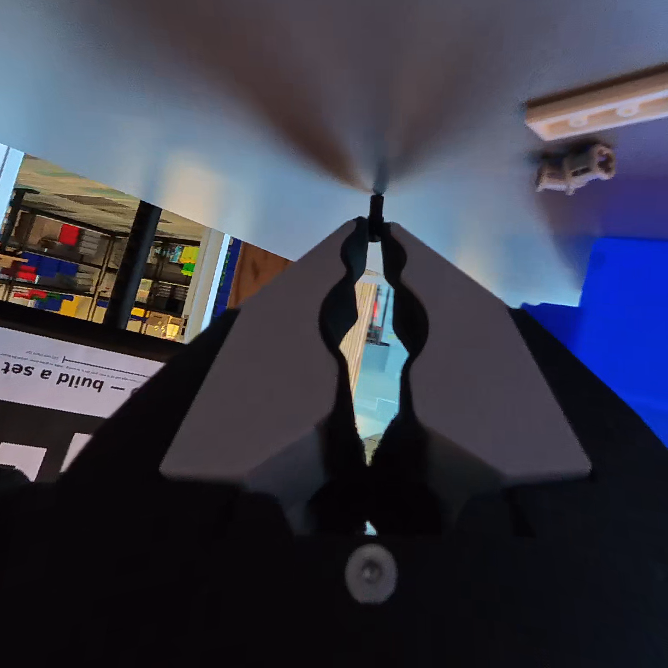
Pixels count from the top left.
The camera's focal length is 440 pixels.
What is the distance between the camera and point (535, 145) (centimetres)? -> Around 8.6 cm.
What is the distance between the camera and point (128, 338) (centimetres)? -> Around 50.2 cm.
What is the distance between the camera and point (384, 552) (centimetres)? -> Around 5.6 cm.
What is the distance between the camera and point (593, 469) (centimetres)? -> Around 6.4 cm.
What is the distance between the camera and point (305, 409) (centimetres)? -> Around 7.7 cm.
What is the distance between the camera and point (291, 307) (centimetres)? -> Around 9.7 cm.
